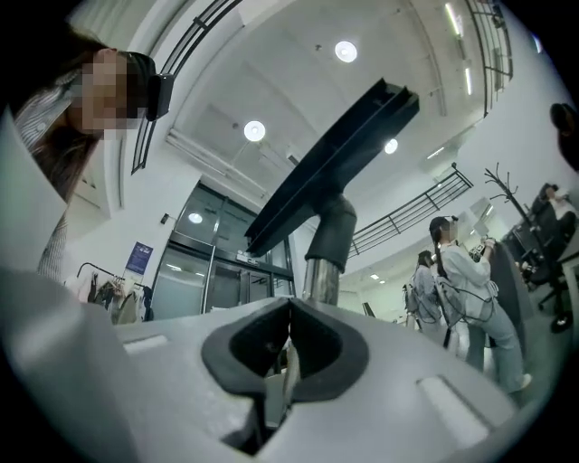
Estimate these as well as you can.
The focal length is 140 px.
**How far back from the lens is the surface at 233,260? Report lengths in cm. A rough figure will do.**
298 cm

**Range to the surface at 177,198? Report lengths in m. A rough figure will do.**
2.37 m

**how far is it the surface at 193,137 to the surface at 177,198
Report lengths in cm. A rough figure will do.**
229 cm

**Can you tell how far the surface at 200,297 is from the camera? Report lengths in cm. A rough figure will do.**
211 cm

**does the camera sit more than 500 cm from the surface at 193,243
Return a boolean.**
False

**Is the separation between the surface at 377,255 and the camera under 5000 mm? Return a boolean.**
True

